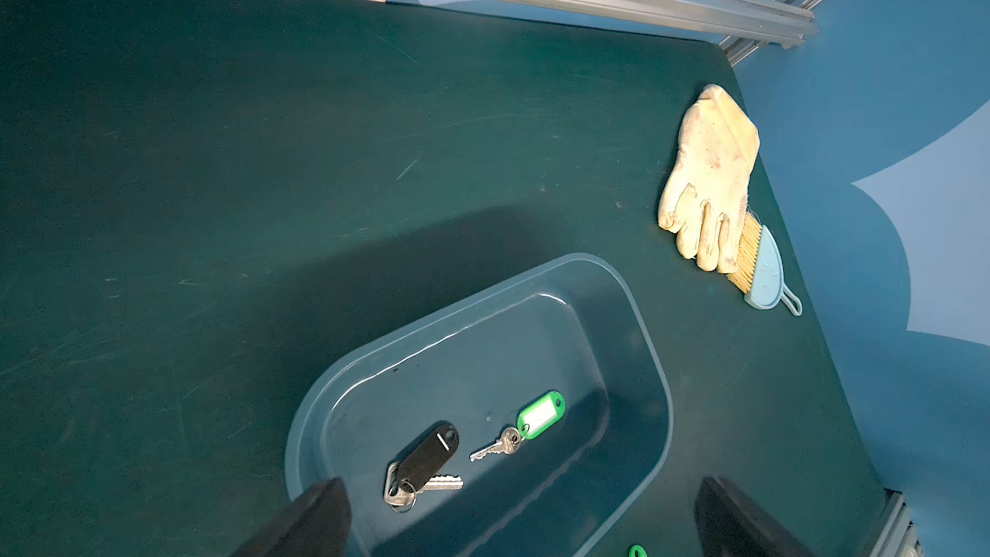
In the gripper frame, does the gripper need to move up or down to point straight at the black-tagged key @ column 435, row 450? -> down
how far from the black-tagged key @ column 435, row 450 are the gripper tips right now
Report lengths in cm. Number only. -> 18.2
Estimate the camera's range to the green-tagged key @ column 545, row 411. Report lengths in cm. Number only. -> 29.9
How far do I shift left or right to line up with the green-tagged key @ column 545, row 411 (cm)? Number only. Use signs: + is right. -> +1.8
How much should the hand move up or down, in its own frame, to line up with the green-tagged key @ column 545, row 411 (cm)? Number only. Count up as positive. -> -14.6
